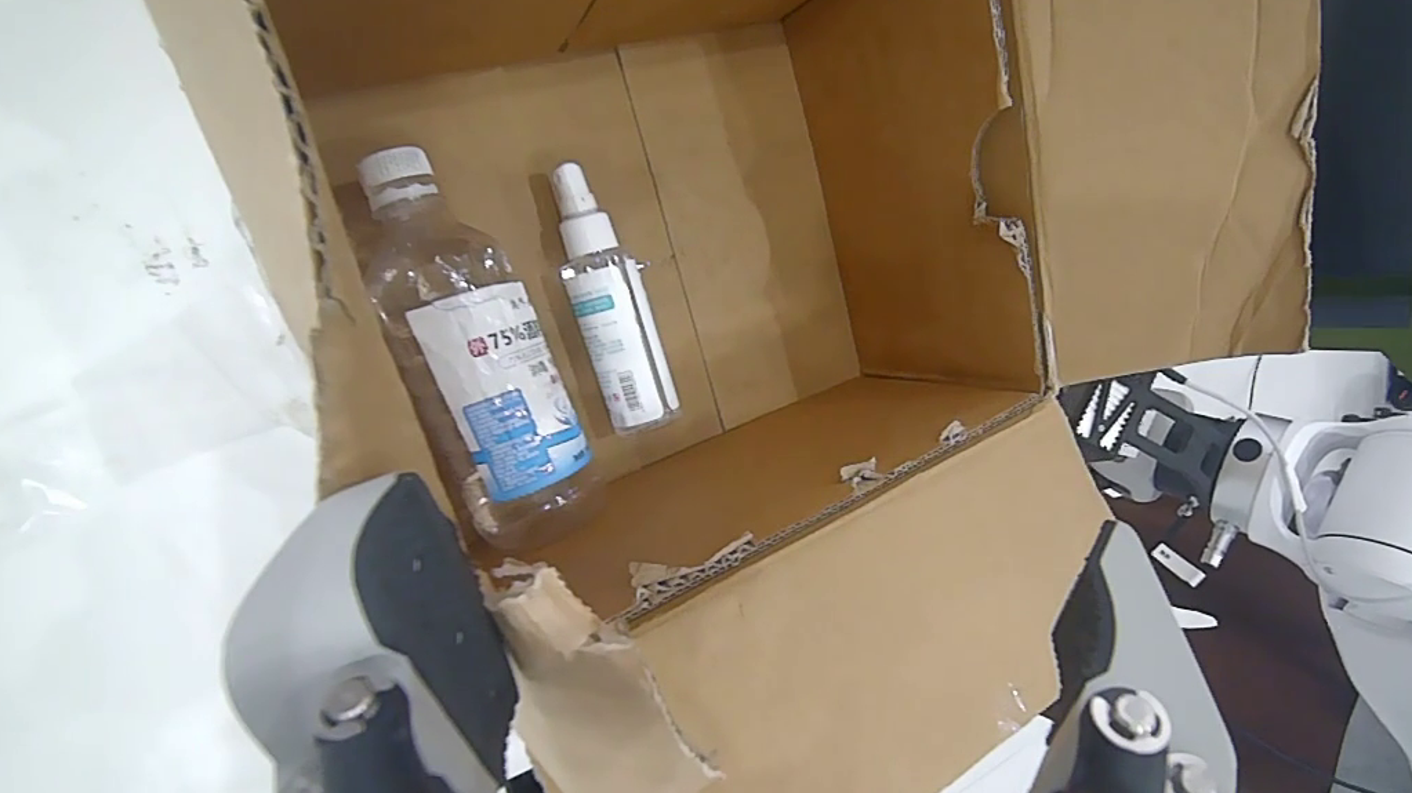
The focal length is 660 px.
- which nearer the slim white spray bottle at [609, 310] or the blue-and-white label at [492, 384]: the blue-and-white label
